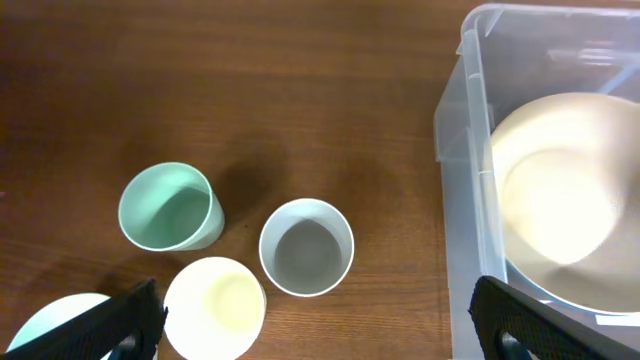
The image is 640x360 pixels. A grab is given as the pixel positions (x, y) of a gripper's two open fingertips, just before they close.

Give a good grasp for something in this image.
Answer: [[150, 257], [207, 172]]

